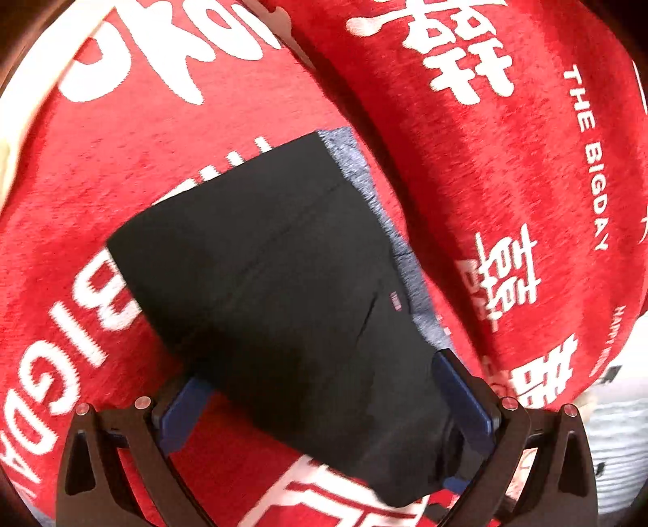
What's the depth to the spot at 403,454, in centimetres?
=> The distance from the camera to the spot at 403,454 is 19.8 cm.
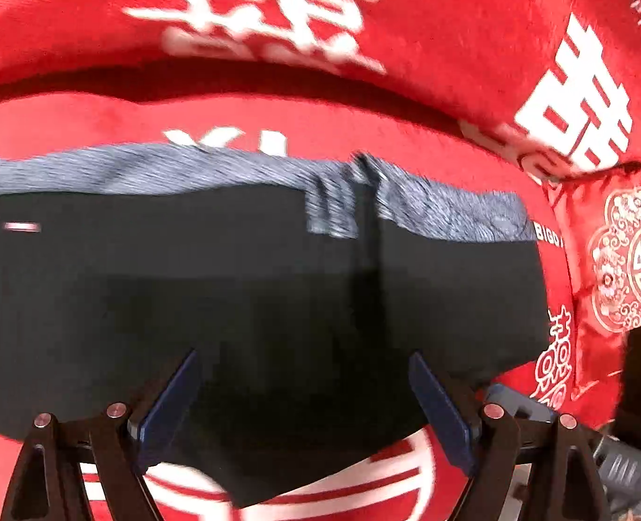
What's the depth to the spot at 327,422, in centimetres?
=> The distance from the camera to the spot at 327,422 is 15.7 cm.
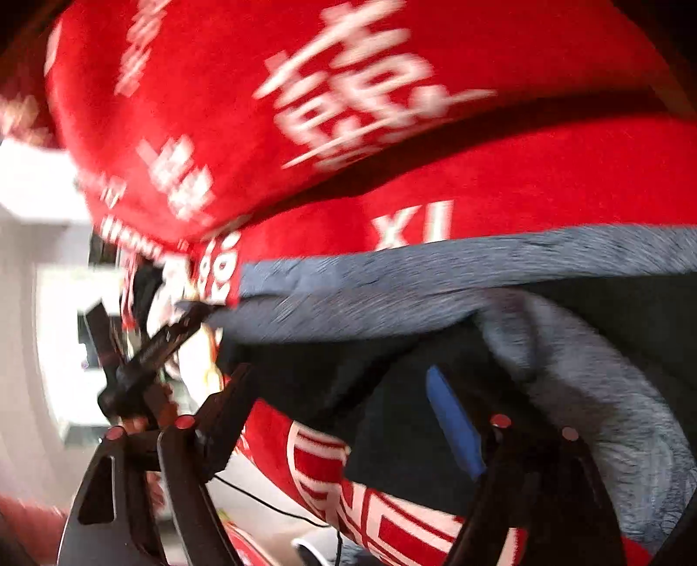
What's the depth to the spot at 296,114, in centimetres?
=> The distance from the camera to the spot at 296,114 is 19.5 cm.
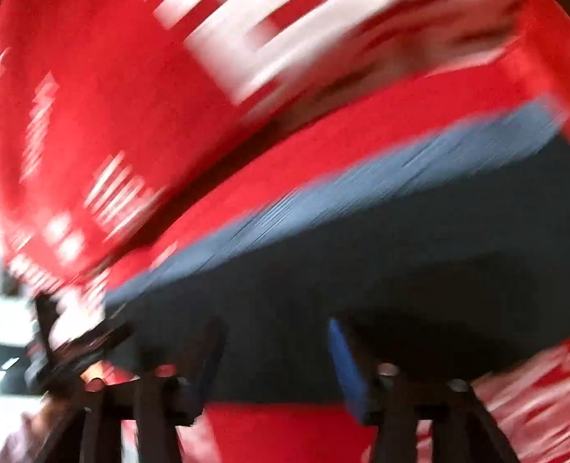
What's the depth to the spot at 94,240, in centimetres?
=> The distance from the camera to the spot at 94,240 is 47.5 cm.
